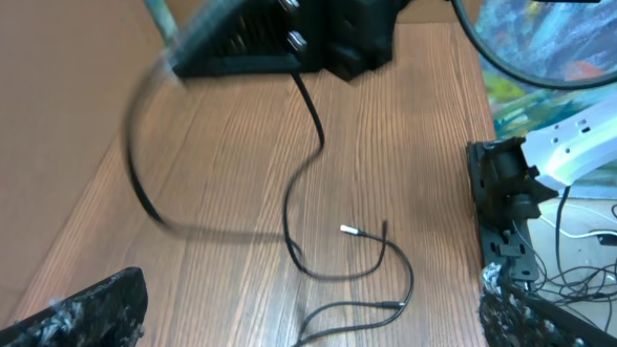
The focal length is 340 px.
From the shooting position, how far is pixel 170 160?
71.5 cm

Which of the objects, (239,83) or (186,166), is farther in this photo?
(239,83)

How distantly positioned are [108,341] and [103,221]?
0.663 m

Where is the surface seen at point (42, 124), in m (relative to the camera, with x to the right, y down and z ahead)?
(-0.475, -0.088, 0.617)

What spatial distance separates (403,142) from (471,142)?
126 millimetres

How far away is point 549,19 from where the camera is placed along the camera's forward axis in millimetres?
820

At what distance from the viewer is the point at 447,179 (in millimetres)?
596

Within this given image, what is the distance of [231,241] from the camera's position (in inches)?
23.25

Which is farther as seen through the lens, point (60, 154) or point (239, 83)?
point (239, 83)

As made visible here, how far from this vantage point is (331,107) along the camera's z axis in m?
0.734

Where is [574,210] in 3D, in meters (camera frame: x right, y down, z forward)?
(1.084, 0.150, 1.346)

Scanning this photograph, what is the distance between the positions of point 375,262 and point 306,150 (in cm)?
25.8

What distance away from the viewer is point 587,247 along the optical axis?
1.259 metres

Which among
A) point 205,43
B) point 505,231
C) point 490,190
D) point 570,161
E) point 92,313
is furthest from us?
point 505,231

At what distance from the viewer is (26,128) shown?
0.591m

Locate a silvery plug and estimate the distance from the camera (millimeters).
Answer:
(347, 231), 569 millimeters

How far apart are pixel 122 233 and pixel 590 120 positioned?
719mm

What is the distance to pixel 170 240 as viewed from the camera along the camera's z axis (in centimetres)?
60.9
